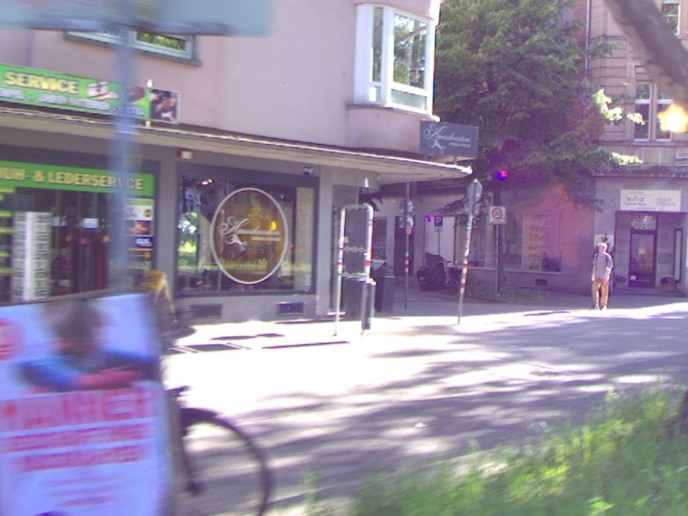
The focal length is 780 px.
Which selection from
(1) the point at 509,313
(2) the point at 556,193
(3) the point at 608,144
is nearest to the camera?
(1) the point at 509,313

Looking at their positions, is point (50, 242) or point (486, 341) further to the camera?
point (486, 341)

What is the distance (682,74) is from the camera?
4.68 metres

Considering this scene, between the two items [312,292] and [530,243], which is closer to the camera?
[312,292]

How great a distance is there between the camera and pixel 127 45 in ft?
8.66

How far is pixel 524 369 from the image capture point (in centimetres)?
1029

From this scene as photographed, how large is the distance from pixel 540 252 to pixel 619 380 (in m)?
21.8

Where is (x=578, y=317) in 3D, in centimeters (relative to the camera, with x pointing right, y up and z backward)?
(531, -129, -1757)

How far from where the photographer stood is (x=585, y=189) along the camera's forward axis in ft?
82.3

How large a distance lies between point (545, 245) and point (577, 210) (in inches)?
98.8

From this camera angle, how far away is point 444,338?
12.9m

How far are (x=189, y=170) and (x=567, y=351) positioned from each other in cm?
690

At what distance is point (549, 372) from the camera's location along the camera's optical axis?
10.2 m

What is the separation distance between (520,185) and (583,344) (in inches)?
742

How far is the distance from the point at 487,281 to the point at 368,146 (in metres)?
15.2

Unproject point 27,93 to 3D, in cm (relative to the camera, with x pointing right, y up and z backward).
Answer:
(-445, 223, -1095)

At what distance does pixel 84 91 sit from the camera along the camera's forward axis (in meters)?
11.5

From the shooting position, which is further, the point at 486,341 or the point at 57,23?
the point at 486,341

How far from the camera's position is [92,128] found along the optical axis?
11.7 metres

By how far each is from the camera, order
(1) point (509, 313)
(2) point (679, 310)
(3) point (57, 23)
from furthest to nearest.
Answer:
1. (2) point (679, 310)
2. (1) point (509, 313)
3. (3) point (57, 23)

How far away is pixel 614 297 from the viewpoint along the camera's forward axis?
25.0m

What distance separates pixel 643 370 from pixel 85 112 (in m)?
8.99

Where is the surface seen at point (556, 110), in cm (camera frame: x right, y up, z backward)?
(690, 462, -2521)
